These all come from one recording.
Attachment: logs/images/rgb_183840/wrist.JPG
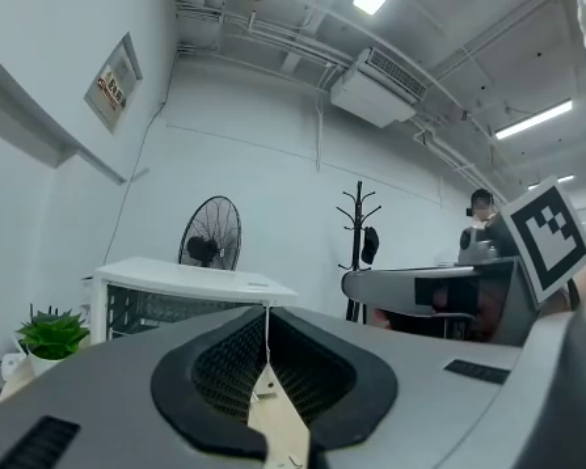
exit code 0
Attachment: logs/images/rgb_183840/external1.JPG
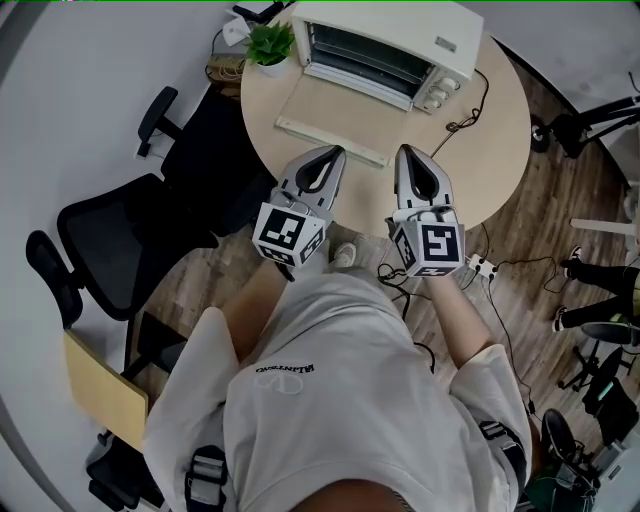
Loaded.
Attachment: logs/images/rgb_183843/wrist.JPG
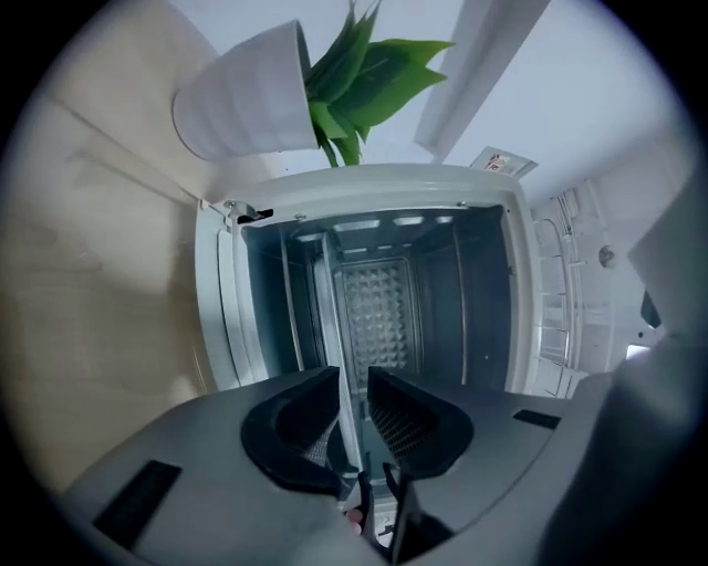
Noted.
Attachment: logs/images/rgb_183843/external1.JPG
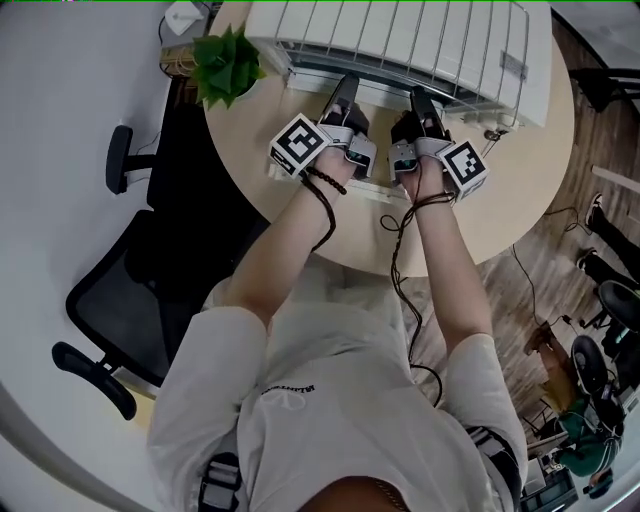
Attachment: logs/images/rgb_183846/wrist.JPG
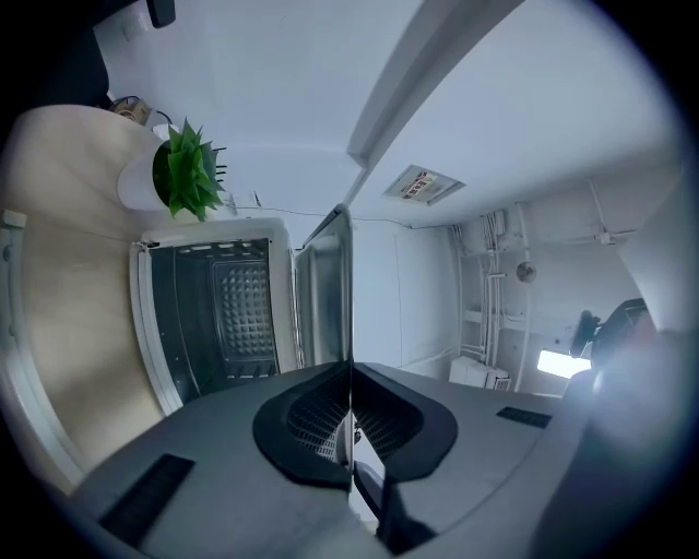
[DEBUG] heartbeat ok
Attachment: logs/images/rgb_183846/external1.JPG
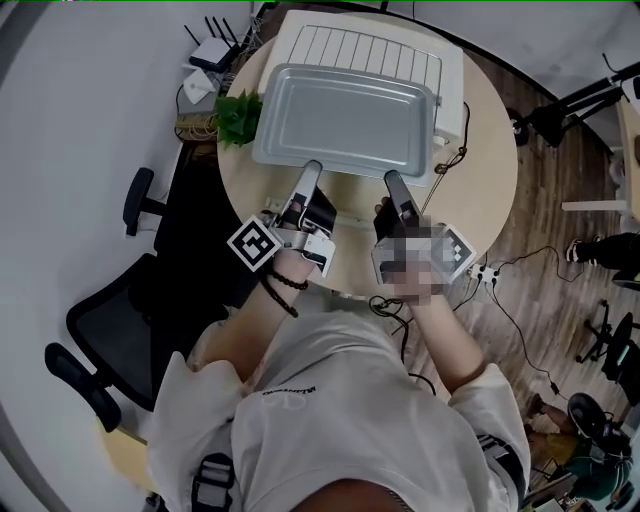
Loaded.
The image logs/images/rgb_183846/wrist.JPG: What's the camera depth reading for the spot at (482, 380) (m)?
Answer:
1.41
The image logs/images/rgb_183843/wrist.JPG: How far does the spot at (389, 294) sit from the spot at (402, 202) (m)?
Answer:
0.26
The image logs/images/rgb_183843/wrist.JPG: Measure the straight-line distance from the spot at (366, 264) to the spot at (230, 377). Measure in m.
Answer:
0.30
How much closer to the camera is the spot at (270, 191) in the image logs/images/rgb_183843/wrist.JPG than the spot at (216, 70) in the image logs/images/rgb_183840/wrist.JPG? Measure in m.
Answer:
1.54
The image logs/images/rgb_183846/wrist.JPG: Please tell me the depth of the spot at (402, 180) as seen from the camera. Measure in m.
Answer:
1.12
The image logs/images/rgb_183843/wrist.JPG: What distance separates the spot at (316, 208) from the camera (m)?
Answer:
0.11
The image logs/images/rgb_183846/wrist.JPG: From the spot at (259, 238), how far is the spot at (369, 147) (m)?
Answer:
1.09
